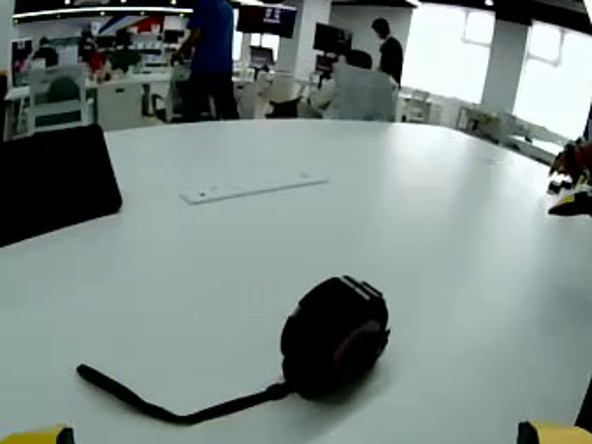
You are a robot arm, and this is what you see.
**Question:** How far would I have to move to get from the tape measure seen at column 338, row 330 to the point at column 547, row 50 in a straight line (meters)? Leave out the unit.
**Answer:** 5.945

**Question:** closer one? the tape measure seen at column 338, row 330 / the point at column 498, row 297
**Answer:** tape measure seen at column 338, row 330

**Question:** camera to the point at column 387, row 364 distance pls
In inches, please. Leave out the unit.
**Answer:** 12.3

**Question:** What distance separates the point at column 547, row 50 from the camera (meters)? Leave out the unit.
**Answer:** 4.148

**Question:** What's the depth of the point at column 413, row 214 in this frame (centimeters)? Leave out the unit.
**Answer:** 65.0

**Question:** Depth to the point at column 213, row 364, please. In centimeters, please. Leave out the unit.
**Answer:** 29.0

